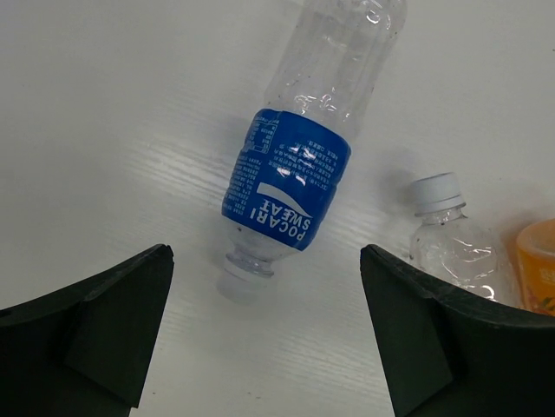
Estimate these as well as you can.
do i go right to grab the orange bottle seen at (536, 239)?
Yes.
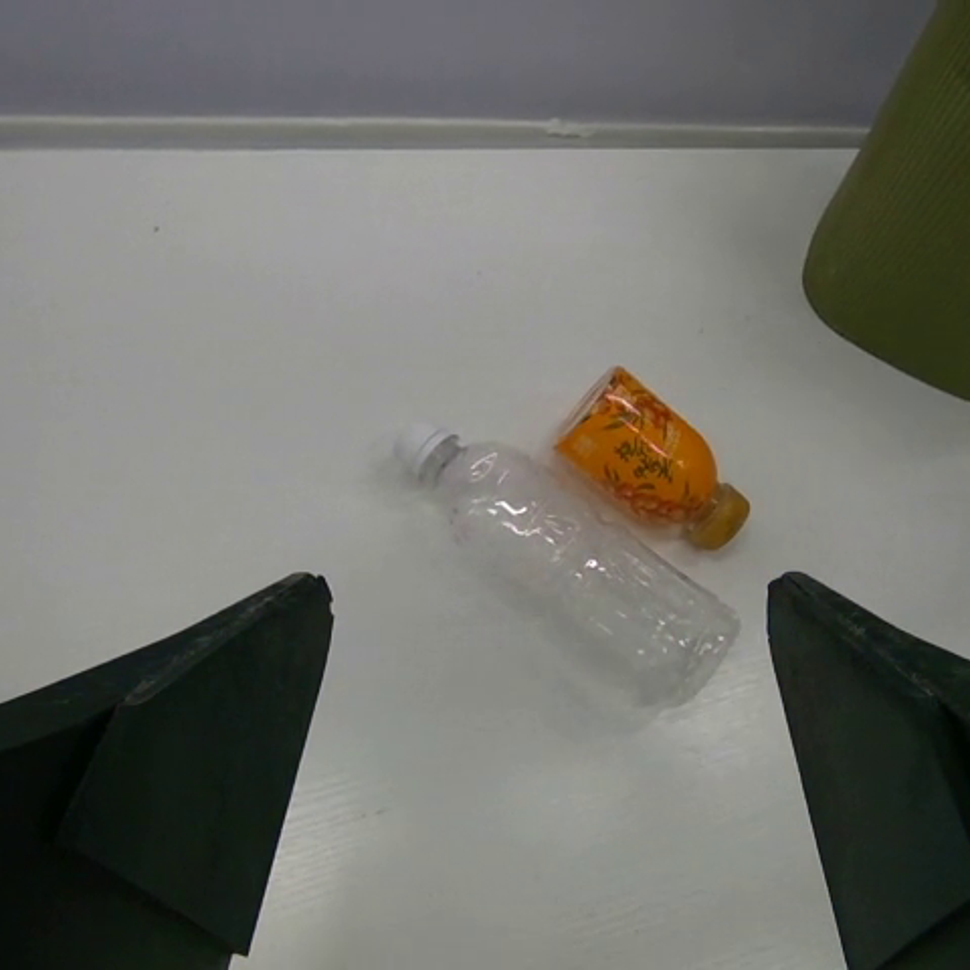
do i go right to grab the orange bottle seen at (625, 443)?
Yes.
